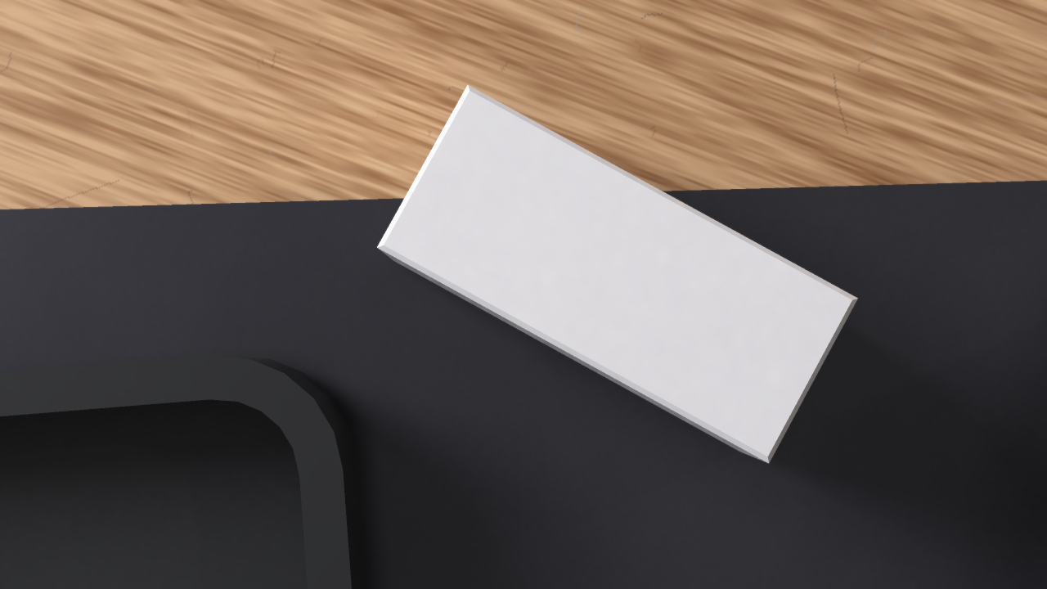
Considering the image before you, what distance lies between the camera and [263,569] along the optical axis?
239 millimetres

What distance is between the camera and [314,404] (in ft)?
0.73

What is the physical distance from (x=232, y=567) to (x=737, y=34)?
12.9 centimetres

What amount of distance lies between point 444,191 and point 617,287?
0.03 metres

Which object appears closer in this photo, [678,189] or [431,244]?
[431,244]

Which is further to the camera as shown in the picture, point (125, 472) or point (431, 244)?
point (125, 472)

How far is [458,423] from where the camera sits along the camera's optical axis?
0.797ft

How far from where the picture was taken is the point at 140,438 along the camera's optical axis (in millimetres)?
240

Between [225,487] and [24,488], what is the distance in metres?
0.04

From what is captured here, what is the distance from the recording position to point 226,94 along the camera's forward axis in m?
0.25

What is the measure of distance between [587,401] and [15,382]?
0.313ft

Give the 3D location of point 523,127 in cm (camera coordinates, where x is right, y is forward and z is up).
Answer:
(0.0, 21.5, 2.6)

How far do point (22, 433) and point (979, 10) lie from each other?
18.5 centimetres

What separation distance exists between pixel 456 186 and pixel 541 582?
0.07 meters

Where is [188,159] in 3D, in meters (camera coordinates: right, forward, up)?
(-0.060, 0.248, 0.024)

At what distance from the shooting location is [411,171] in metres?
0.25

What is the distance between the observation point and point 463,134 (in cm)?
21.5

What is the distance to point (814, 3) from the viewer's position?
0.25 meters

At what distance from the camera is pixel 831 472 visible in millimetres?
243

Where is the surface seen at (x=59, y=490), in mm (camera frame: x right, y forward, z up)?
(-80, 239, -34)
